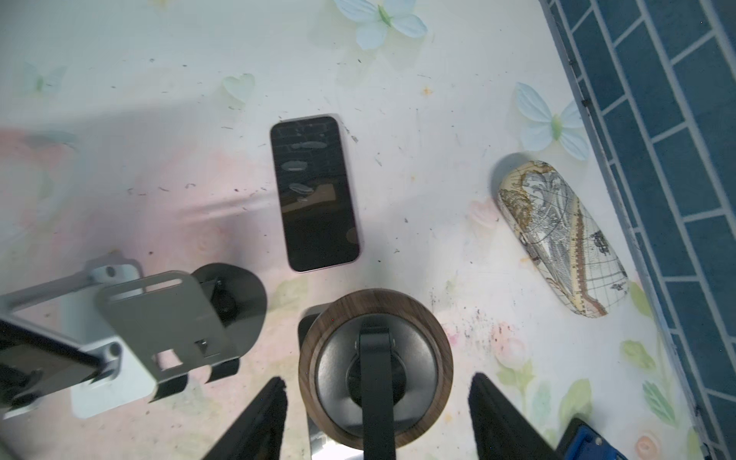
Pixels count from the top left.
Q1. How far should the jaws open to grab the black phone at 318,216? A rough figure will do.
A1. 7 centimeters.

Q2. What is the maximum extent of the black phone at 318,216? A rough figure will do.
A2. 15 centimeters.

Q3. Depth to the black phone at 318,216, please. A rough figure will do.
A3. 26 centimeters.

